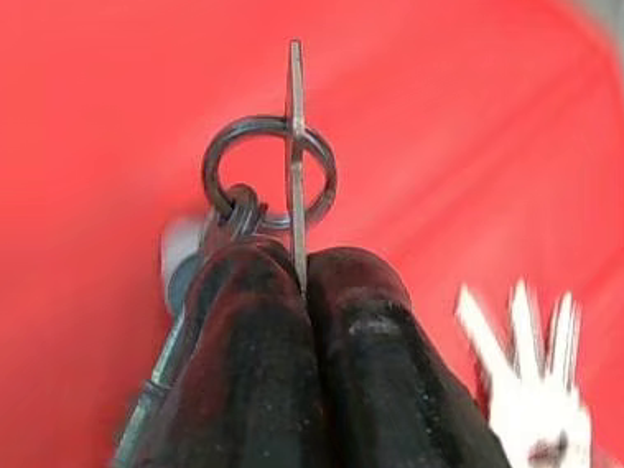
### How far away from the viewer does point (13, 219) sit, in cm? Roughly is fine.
14 cm

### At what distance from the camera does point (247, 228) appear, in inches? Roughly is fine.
6 in

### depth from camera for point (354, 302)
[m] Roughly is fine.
0.07 m

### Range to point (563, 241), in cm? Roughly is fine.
19 cm

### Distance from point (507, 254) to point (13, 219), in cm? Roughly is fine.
13 cm

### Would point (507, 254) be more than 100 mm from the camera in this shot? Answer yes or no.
Yes

